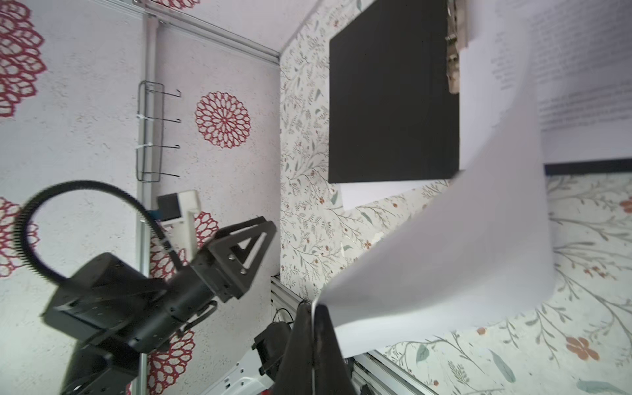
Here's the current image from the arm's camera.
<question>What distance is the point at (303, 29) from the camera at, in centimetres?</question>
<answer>61.3 centimetres</answer>
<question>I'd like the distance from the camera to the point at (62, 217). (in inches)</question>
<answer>19.8 inches</answer>
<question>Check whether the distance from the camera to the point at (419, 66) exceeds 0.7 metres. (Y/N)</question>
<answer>N</answer>
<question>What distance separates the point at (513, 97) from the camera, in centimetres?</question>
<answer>23.4 centimetres</answer>
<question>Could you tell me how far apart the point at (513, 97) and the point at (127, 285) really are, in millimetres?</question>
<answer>453 millimetres</answer>
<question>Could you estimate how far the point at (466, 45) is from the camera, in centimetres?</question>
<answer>27.3 centimetres</answer>
